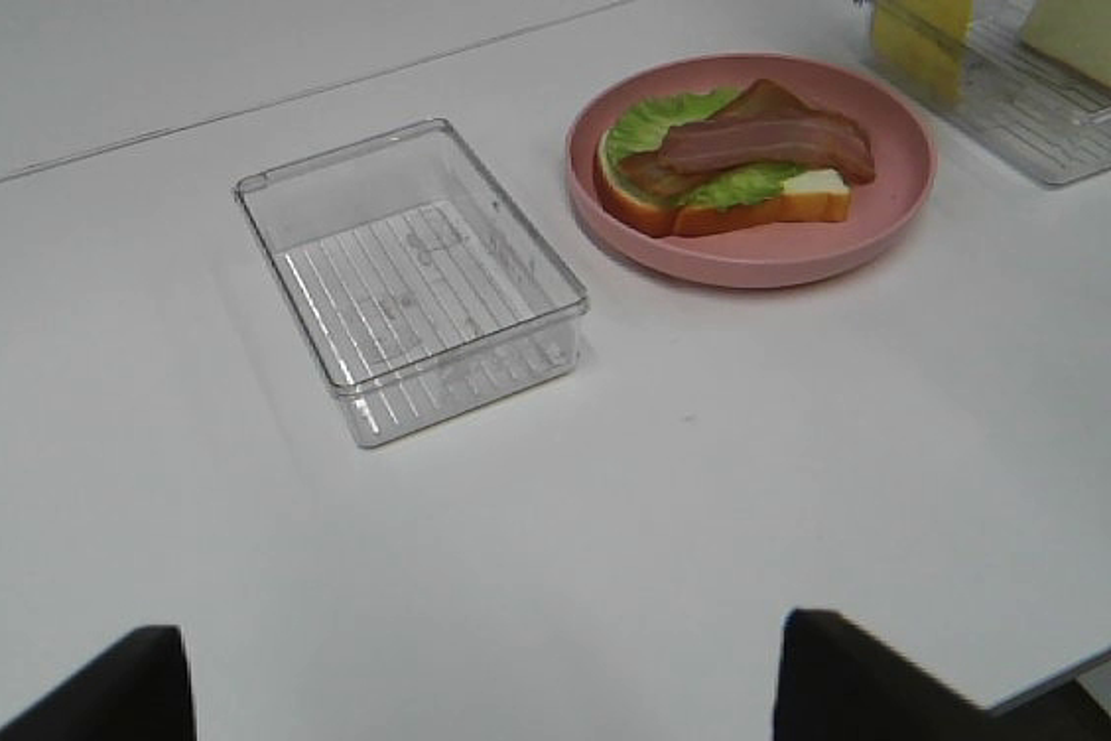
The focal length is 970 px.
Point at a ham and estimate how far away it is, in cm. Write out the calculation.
Position in the image: (767, 123)
Opposite edges: (681, 125), (864, 133)
Size in pixels = √((864 − 681)² + (133 − 125)²) = 183 px
Actual size ≈ 10.7 cm
Depth = focal length × actual size ÷ size in pixels = 970 × 10.7 ÷ 183 = 56.7 cm
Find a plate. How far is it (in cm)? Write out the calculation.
Position in the image: (781, 255)
Opposite edges: (568, 170), (934, 170)
Size in pixels = 934 − 568 = 366 px
Actual size ≈ 20.4 cm
Depth = focal length × actual size ÷ size in pixels = 970 × 20.4 ÷ 366 = 54.1 cm
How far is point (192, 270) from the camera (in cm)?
58.1
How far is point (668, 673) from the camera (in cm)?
38.7
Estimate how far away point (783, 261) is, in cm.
50.9
